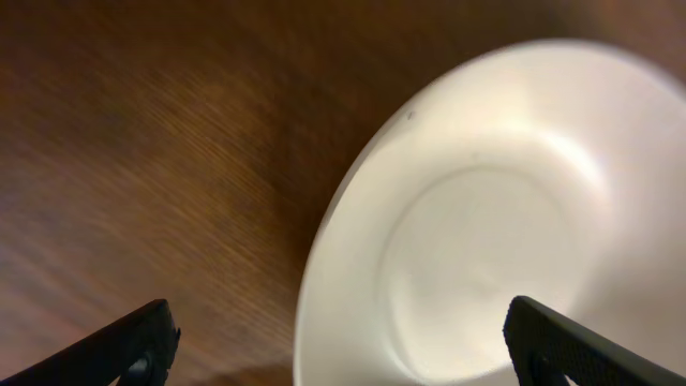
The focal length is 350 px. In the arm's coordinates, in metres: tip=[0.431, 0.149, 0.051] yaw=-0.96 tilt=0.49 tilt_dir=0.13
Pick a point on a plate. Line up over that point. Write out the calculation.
Plate: pixel (510, 196)
Spot straight below the gripper: (308, 264)
Gap right in the picture ≈ 0.102 m
Gap up in the picture ≈ 0.031 m
Picture right, in the arm's axes = (cos(yaw), sin(yaw)) = (cos(-0.96), sin(-0.96)) = (0.574, -0.819)
Picture up, in the arm's axes = (-sin(yaw), cos(yaw)) = (0.819, 0.574)
Move = gap right × picture right + gap up × picture up = 0.102 × (0.574, -0.819) + 0.031 × (0.819, 0.574) = (0.084, -0.066) m
Goal = tip + move = (0.431, 0.149) + (0.084, -0.066) = (0.515, 0.083) m
Length of the move = √(0.084² + (-0.066)²) = 0.107 m
Lined up already (within 0.02 m)? 0.107 ≥ 0.02, so no
